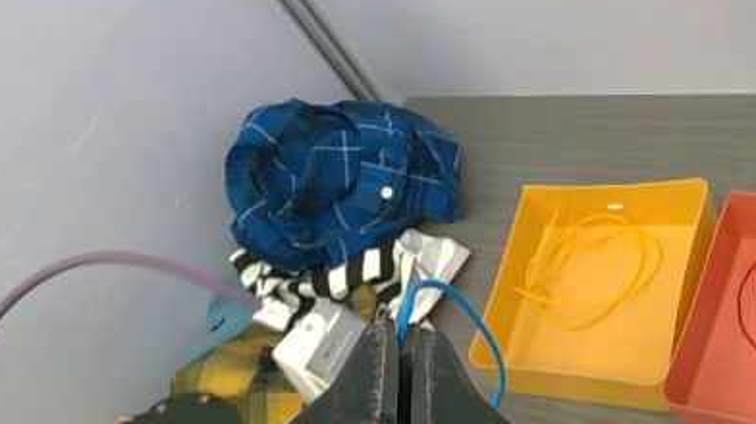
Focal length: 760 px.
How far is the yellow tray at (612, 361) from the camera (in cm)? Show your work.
Physical size ~ 20.9 cm
Edges: (567, 398), (621, 185)
Size in the image = sqrt((621 - 567)**2 + (398 - 185)**2) = 220 px
Depth = focal length * physical size / size in the image = 760 * 20.9 / 220 = 72.2 cm
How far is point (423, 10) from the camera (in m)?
0.90
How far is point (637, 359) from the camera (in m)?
0.67
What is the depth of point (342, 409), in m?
0.10
